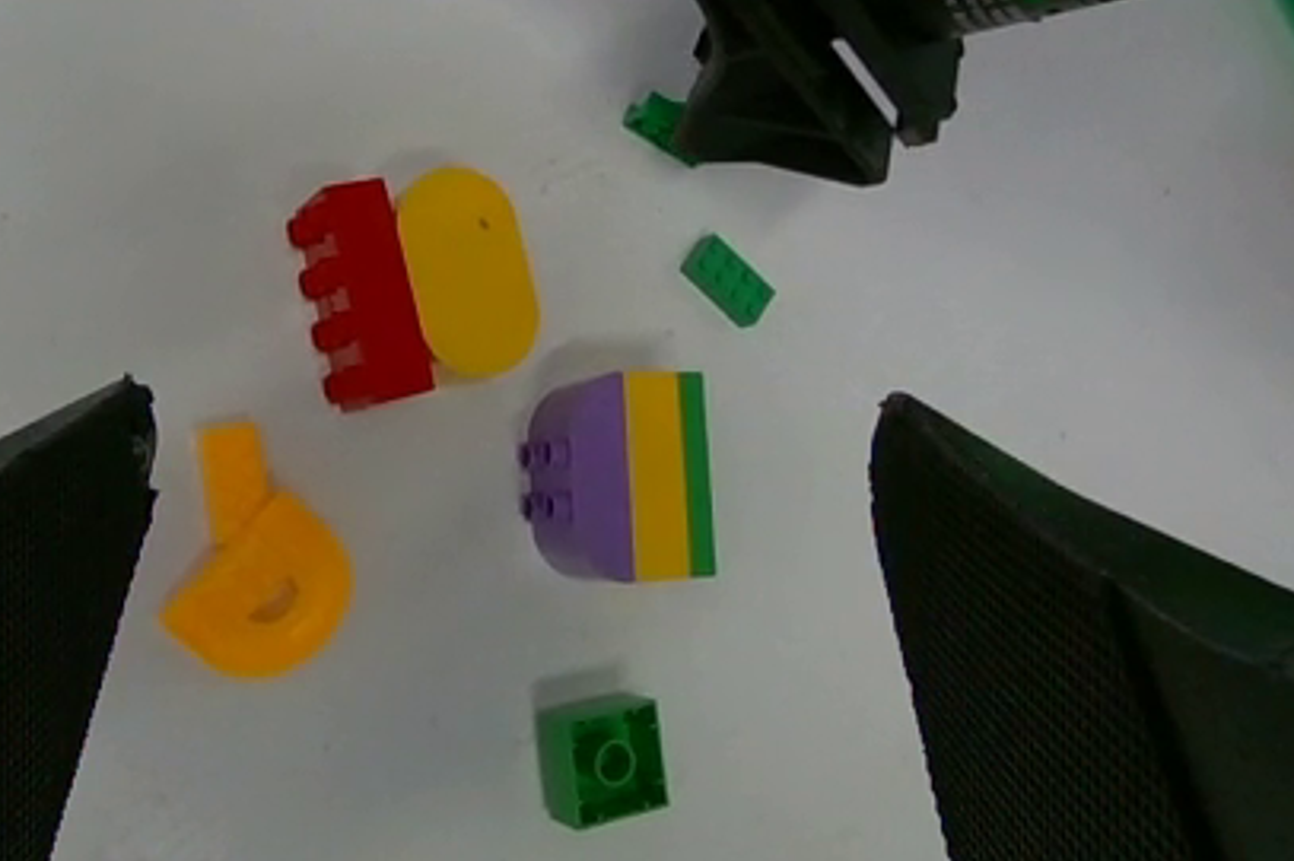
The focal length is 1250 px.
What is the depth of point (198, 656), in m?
0.341
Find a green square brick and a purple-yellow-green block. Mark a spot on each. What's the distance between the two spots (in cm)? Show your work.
Green square brick: pixel (599, 748), depth ~ 36.8 cm
Purple-yellow-green block: pixel (612, 455), depth ~ 37.6 cm
Difference across the image ~ 8.6 cm
Depth difference = 37.6 - 36.8 = 0.8 cm
Total distance = sqrt(difference across the image**2 + depth difference**2) = sqrt(8.6**2 + 0.8**2) = 8.6 cm
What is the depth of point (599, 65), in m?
0.438
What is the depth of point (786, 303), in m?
0.454
